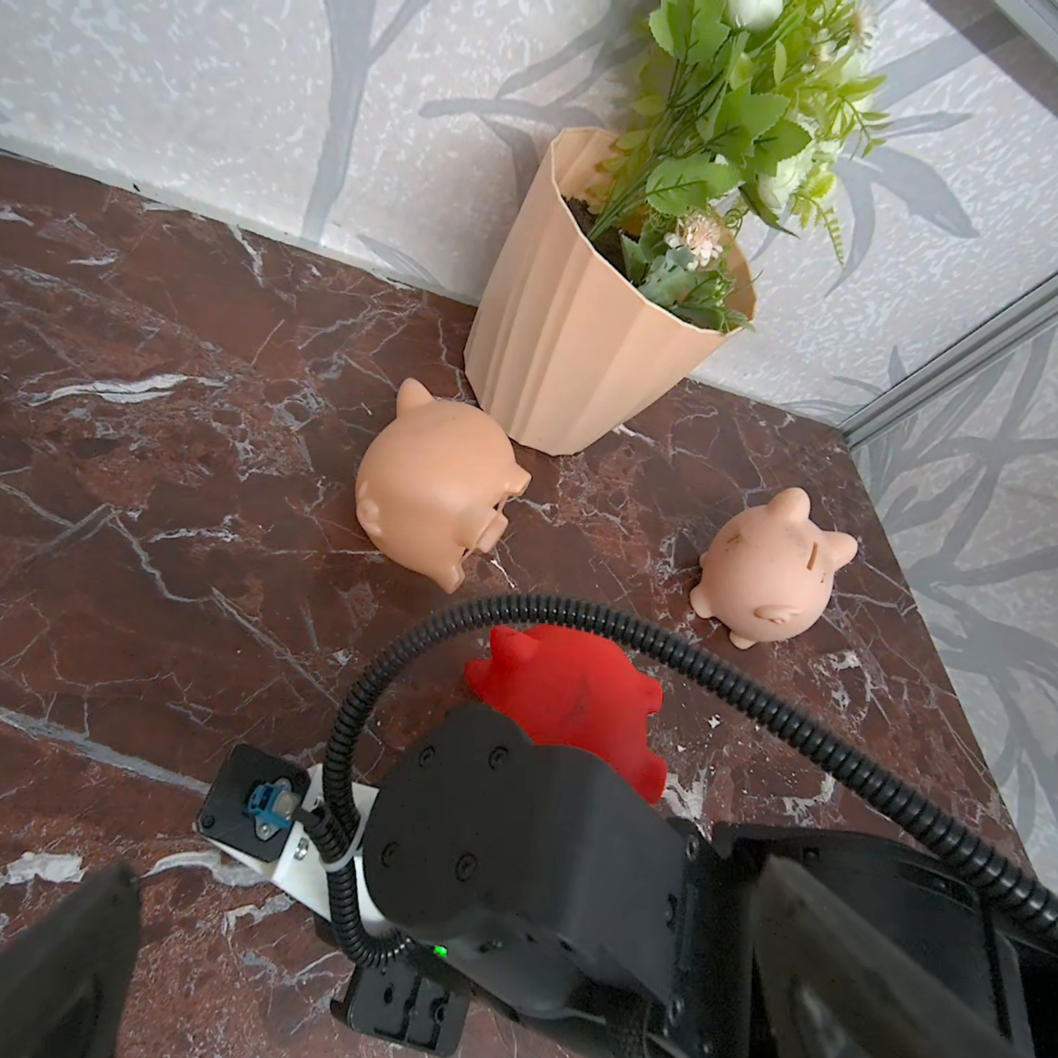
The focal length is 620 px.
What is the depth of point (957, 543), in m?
0.798
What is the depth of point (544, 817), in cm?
14.4
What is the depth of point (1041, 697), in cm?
70.5
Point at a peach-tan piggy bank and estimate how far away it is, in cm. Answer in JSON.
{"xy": [437, 479], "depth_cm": 38.6}
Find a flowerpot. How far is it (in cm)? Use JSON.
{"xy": [577, 353], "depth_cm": 46.1}
